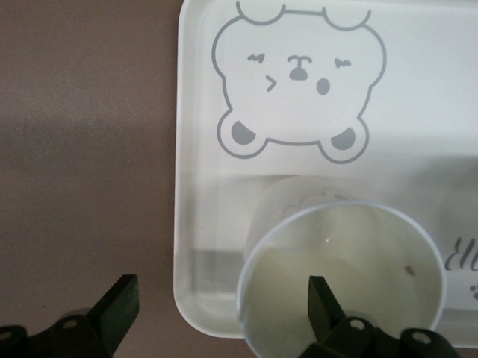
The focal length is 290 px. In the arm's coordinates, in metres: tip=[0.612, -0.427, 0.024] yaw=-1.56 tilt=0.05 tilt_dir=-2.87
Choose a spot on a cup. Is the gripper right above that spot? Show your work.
Cup: at (379, 261)
Where the gripper would land: (225, 271)
Gap right in the image ≈ 0.088 m
Gap up in the image ≈ 0.016 m
Image right, in the arm's axes = (cos(yaw), sin(yaw)) = (cos(-1.56), sin(-1.56)) = (0.011, -1.000)
Image up, in the arm's axes = (-sin(yaw), cos(yaw)) = (1.000, 0.011)
Move = gap right · image right + gap up · image up = 0.088 · (0.011, -1.000) + 0.016 · (1.000, 0.011) = (0.017, -0.088) m
Target = tip + move = (0.612, -0.427) + (0.017, -0.088) = (0.629, -0.515) m
Distance to move = √(0.017² + (-0.088)²) = 0.090 m
Lined up (within 0.02 m)? 0.090 ≥ 0.02, so no
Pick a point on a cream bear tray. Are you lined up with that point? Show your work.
Cream bear tray: at (351, 93)
Where the gripper would land: (225, 271)
Gap right in the image ≈ 0.080 m
Gap up in the image ≈ 0.111 m
Image right, in the arm's axes = (cos(yaw), sin(yaw)) = (cos(-1.56), sin(-1.56)) = (0.011, -1.000)
Image up, in the arm's axes = (-sin(yaw), cos(yaw)) = (1.000, 0.011)
Move = gap right · image right + gap up · image up = 0.080 · (0.011, -1.000) + 0.111 · (1.000, 0.011) = (0.112, -0.079) m
Target = tip + move = (0.612, -0.427) + (0.112, -0.079) = (0.724, -0.506) m
Distance to move = √(0.112² + (-0.079)²) = 0.137 m
Lined up (within 0.02 m)? 0.137 ≥ 0.02, so no
